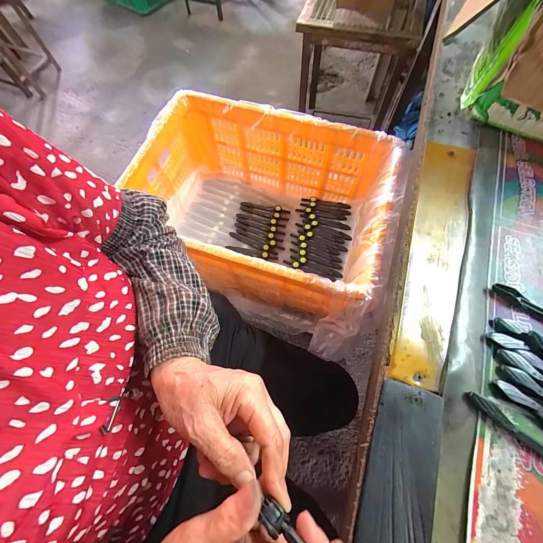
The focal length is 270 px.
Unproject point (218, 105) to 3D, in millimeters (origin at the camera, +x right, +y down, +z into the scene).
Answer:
(-121, -377, 614)

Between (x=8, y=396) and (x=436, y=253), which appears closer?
(x=8, y=396)

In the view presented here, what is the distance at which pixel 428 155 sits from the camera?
0.332 meters

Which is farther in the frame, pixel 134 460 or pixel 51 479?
pixel 134 460

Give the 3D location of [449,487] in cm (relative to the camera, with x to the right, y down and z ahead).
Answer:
(13.8, 16.8, 21.0)

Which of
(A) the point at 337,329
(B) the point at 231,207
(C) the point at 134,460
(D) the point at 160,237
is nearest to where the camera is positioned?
(C) the point at 134,460

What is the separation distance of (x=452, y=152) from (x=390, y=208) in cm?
13.9

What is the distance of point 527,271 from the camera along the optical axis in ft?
0.900

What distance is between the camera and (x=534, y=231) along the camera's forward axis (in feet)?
0.955

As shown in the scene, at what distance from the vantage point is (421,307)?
0.258m

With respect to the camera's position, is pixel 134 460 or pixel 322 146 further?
pixel 322 146

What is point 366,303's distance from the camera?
0.404 metres

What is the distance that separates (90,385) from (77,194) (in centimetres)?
15.6

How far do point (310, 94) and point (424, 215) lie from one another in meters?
1.275

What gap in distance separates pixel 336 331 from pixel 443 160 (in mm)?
287

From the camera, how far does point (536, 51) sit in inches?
10.13

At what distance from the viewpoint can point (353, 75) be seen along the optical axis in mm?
1406

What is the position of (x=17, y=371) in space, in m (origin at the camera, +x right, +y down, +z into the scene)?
(-0.156, 0.061, 0.166)

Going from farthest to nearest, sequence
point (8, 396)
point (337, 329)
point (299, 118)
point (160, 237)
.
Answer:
point (299, 118) > point (337, 329) > point (160, 237) > point (8, 396)

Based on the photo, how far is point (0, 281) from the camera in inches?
6.50

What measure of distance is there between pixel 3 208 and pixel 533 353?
413 mm

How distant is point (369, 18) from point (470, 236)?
73.1 cm

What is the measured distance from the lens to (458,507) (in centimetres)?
20.5
